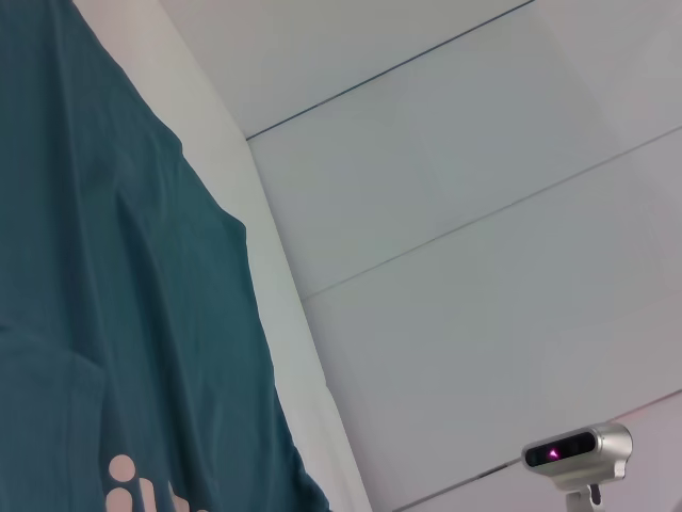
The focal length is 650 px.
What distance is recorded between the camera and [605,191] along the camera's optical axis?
41.38 inches

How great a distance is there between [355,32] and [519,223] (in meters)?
0.46

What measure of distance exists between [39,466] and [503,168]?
0.98 m

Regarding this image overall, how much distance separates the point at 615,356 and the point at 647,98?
1.501 ft

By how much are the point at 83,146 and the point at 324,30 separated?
31.54 inches

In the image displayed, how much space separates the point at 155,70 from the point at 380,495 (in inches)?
26.10

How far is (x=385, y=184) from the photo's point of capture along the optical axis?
1.19m

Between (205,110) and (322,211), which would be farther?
(322,211)

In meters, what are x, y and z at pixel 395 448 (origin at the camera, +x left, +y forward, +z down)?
(-0.093, 0.979, 0.283)

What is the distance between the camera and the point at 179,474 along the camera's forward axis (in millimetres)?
386

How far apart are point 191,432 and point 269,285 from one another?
52.2 centimetres

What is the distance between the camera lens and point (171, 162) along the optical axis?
0.67m

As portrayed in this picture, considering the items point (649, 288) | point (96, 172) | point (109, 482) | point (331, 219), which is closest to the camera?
point (109, 482)

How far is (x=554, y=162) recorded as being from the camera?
3.611 ft

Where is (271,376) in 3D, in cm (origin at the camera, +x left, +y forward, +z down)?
(6.4, 66.5, 11.8)

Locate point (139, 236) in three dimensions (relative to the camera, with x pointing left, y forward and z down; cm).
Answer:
(14.3, 47.9, -1.8)

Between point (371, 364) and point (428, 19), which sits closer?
point (371, 364)

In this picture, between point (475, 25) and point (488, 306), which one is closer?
point (488, 306)

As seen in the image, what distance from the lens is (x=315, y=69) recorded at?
1.24 meters

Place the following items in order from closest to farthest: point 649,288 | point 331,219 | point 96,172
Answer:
point 96,172 < point 649,288 < point 331,219

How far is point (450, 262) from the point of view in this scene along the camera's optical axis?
1.08 m

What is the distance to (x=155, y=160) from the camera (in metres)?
0.63

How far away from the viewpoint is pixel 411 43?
4.089 ft
